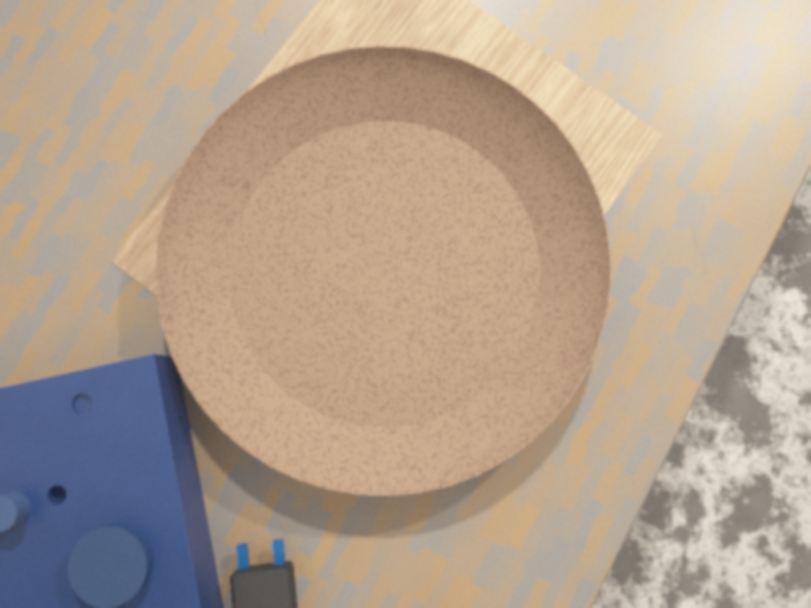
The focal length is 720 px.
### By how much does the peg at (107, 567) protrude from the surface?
Around 0.011 metres.

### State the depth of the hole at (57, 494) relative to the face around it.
Around 0.010 metres.

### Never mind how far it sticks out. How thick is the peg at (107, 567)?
Around 0.043 metres.

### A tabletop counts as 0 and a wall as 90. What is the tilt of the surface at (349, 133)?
Around 1°.

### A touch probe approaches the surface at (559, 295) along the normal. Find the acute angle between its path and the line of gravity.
Around 34°.

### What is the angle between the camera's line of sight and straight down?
Around 7°.

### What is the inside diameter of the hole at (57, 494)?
Around 0.011 metres.

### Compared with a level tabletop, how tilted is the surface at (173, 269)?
Around 43°.

